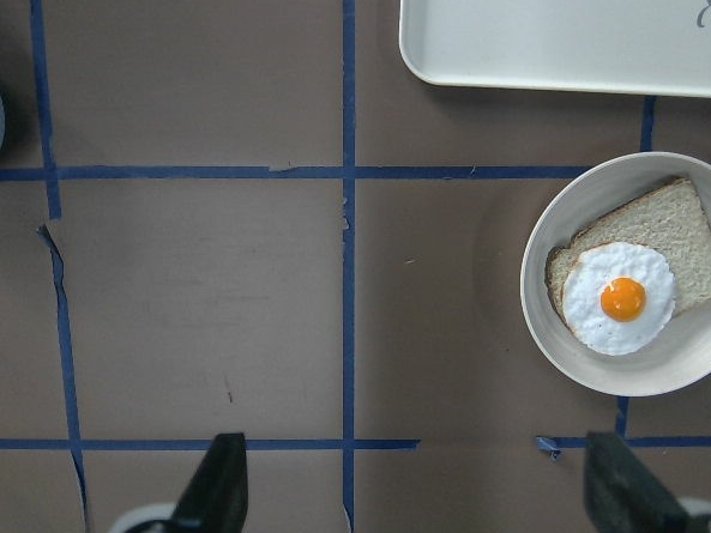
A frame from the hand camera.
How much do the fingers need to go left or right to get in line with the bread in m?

right by 0.22 meters

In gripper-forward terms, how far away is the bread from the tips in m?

0.29 meters

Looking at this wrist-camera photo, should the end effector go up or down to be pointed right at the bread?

up

